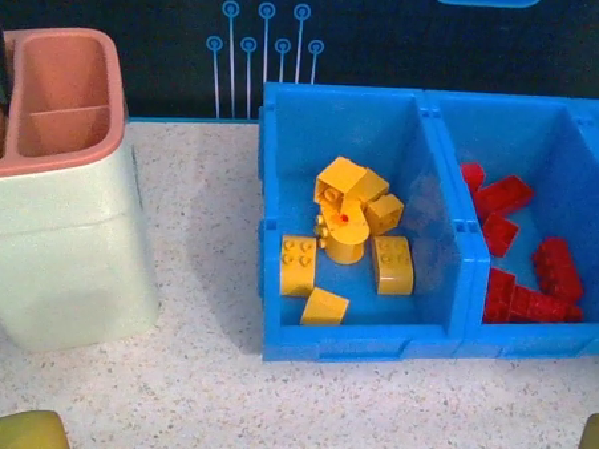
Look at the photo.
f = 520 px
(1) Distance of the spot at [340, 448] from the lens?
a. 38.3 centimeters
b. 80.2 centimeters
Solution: a
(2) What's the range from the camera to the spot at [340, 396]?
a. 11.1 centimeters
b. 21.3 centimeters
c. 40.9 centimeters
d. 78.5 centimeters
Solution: c
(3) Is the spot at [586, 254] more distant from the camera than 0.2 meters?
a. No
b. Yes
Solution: b
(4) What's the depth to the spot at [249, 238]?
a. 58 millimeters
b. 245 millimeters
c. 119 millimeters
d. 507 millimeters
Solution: d
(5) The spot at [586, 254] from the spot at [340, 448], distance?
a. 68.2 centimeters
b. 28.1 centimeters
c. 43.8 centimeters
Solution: b
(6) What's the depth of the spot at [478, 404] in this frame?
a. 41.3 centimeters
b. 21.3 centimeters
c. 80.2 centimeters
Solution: a
